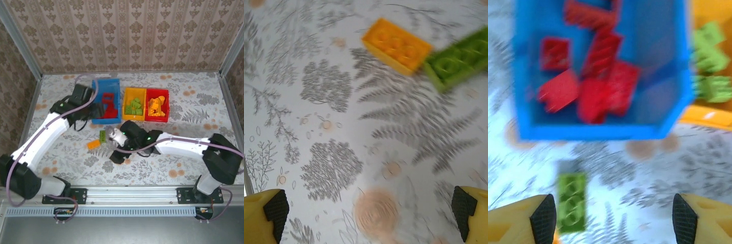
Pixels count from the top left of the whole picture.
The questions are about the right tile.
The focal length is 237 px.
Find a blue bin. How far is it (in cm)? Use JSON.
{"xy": [662, 45], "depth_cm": 24.4}
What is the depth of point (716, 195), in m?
0.332
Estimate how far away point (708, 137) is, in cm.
33.9
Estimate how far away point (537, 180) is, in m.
0.272
